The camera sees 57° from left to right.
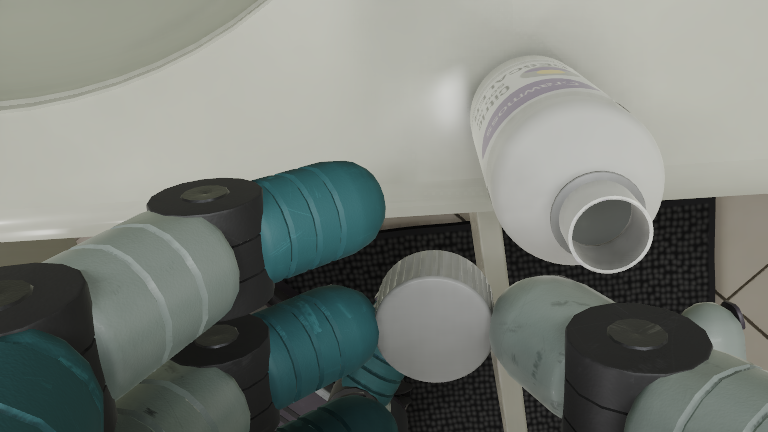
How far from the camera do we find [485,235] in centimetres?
54.2

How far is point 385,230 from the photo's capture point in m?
1.407

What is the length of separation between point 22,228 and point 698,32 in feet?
1.435

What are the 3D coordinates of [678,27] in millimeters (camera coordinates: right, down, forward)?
(167, -107, 403)

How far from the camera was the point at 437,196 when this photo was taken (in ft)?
1.469

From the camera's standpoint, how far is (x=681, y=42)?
40.5 centimetres

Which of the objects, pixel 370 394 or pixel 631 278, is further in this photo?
pixel 631 278

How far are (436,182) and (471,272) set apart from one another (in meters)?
0.247

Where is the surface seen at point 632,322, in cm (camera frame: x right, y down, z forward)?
(5.7, 2.4, 16.3)

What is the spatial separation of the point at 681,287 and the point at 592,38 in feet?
3.723

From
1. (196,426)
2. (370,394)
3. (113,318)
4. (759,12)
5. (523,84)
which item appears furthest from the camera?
(759,12)

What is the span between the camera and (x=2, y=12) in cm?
51.4

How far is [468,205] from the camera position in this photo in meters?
0.454

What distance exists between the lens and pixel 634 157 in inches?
10.51

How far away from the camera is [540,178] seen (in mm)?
268

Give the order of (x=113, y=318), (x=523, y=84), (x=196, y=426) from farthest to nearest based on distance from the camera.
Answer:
(x=523, y=84), (x=196, y=426), (x=113, y=318)

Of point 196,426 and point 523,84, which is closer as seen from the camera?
point 196,426

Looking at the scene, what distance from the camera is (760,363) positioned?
1.478 meters

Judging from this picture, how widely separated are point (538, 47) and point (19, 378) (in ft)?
1.196

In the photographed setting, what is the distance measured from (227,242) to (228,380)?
34 millimetres

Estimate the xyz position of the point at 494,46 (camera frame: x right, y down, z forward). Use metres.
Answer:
(0.064, -0.098, 0.411)

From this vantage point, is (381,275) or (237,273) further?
(381,275)

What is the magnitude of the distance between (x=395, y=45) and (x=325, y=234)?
0.875 feet
